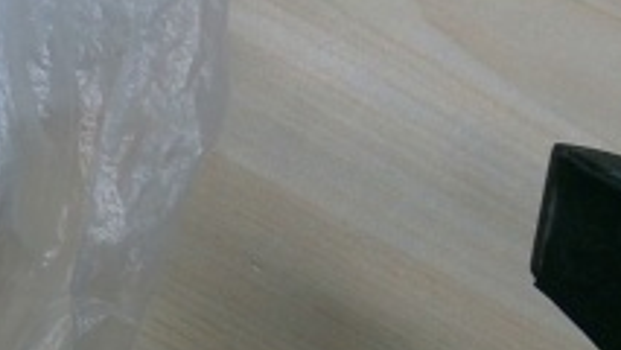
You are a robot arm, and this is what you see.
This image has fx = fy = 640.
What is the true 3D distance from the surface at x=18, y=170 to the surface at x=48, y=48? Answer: 3.1 cm
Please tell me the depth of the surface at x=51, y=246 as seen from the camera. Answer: 11.6 cm
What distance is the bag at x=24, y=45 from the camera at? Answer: 12.0 cm
